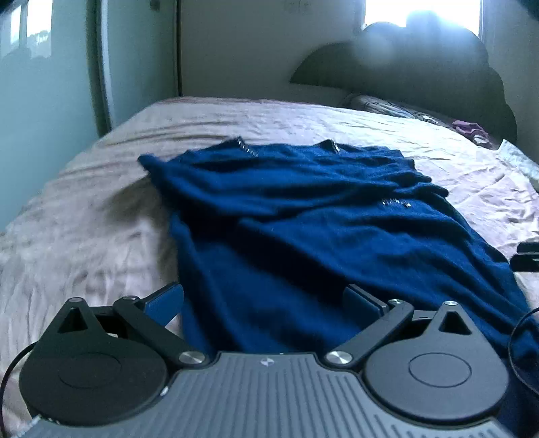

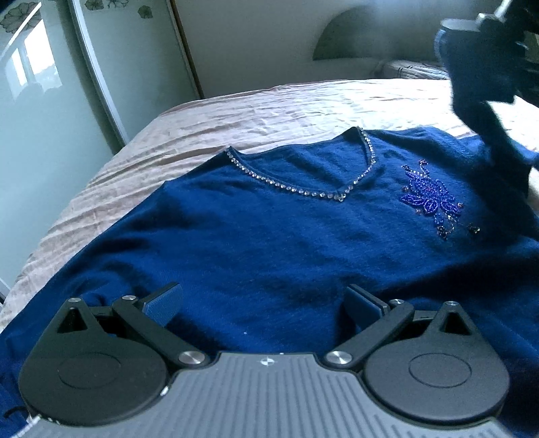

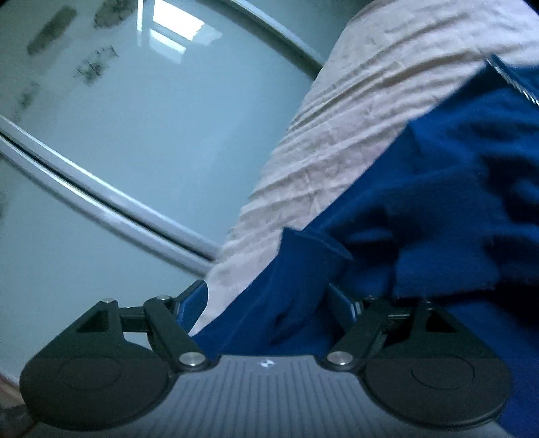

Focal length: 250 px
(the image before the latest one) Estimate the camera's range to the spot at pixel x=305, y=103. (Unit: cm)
around 40.8 cm

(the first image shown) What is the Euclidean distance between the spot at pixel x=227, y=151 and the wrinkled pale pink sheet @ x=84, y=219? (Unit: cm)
around 23.6 cm

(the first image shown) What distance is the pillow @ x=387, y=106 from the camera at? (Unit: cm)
around 104.0 cm

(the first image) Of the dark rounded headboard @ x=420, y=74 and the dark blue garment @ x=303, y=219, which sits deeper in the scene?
the dark rounded headboard

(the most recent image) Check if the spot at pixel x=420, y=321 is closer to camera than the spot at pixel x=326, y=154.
yes

